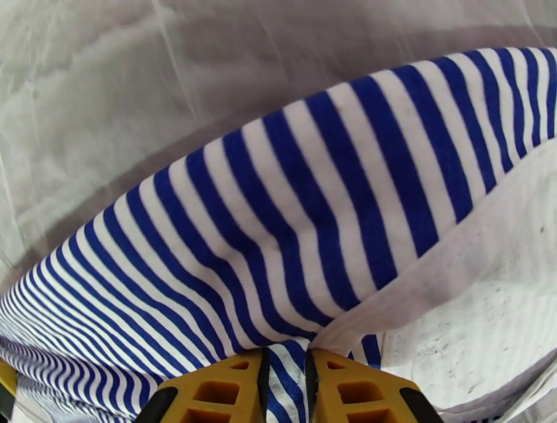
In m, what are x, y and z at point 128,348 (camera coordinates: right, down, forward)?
(-0.063, 0.054, 0.094)

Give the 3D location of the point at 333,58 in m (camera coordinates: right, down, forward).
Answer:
(0.010, -0.034, 0.058)

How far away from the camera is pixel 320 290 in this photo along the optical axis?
0.230 feet

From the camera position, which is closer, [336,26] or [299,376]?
[336,26]

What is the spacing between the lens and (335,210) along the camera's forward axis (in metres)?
0.065

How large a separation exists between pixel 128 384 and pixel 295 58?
0.147 m

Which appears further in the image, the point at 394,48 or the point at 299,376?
the point at 299,376

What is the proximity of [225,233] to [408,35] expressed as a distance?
0.064 metres

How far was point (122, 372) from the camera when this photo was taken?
10.5 cm

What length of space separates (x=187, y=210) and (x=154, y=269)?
22 mm

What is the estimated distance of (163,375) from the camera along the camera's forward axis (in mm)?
99

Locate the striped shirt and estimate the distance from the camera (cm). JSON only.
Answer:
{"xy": [293, 230], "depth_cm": 6.7}

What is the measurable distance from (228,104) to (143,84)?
24 millimetres

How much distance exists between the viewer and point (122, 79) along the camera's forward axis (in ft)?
0.199

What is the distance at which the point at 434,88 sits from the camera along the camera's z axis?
5.3 centimetres

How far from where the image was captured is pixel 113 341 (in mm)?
93

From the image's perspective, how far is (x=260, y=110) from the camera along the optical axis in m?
0.063
